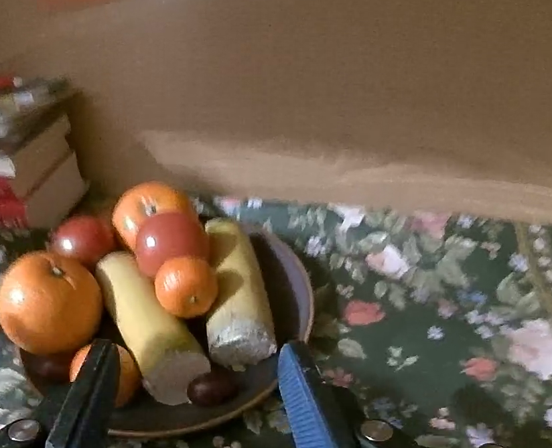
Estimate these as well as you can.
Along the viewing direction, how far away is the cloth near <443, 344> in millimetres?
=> 243
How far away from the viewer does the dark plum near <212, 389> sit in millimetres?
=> 198
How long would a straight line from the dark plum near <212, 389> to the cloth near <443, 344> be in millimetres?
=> 148
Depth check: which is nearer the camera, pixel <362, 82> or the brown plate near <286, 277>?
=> brown plate near <286, 277>
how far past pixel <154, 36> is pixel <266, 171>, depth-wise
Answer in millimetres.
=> 55
